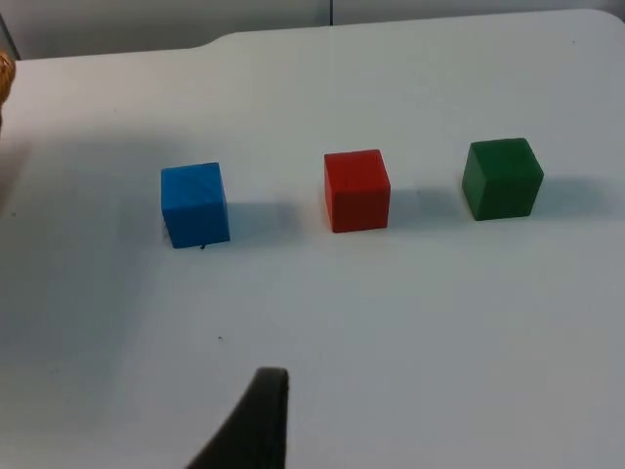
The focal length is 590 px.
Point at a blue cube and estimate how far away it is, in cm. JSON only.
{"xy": [193, 204], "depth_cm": 47.7}
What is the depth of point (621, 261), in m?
0.487
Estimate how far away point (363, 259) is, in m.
0.498
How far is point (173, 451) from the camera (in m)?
0.396
